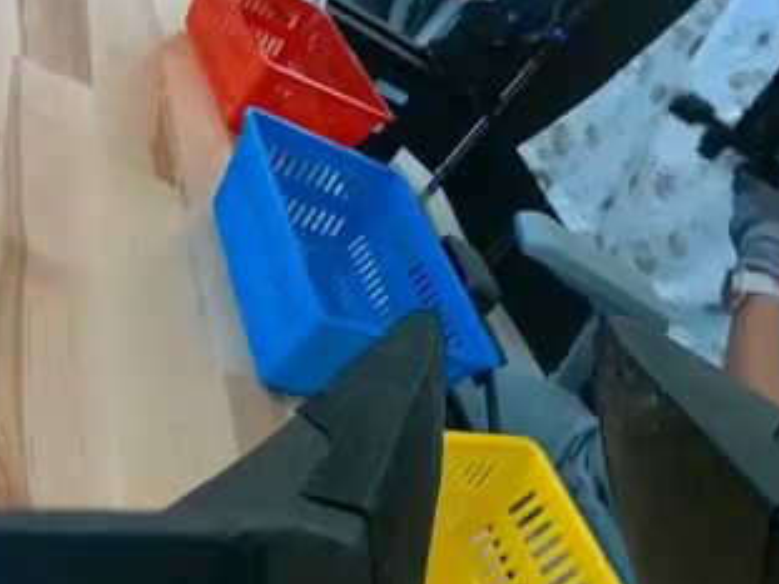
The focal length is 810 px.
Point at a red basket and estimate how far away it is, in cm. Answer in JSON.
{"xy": [316, 96], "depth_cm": 52.9}
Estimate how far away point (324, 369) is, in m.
0.362
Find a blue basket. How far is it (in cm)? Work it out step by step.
Pixel: (339, 266)
Edges: (231, 282), (428, 223)
Size in pixels = √((428 − 231)² + (282 − 223)²) = 206 px
Actual size ≈ 11.3 cm
Depth = focal length × actual size ÷ size in pixels = 810 × 11.3 ÷ 206 = 44.4 cm
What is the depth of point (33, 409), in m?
0.275
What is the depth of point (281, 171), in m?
0.456
